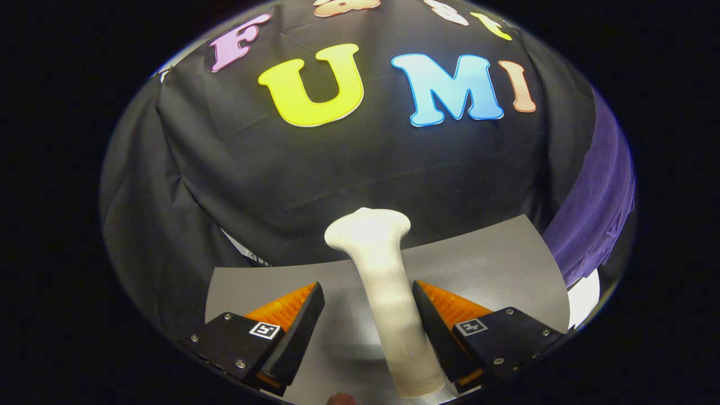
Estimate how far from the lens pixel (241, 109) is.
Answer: Around 15.6 in.
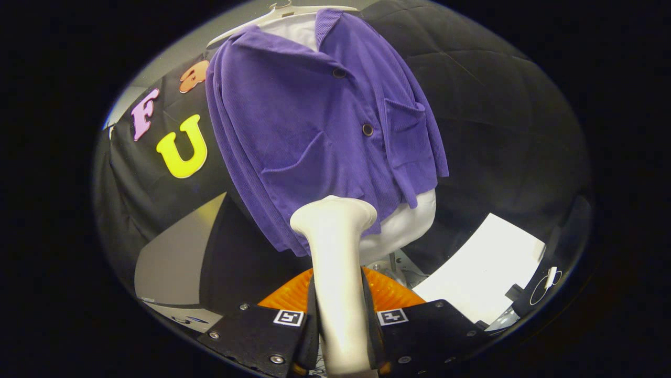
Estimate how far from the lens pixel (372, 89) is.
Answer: Around 9.4 in.
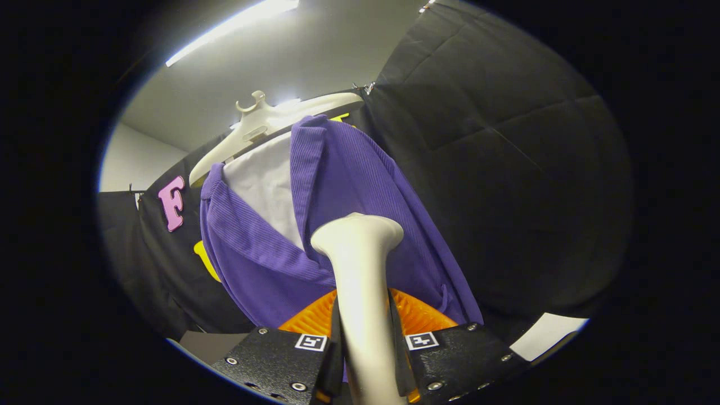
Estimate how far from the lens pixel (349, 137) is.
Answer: Around 10.2 in.
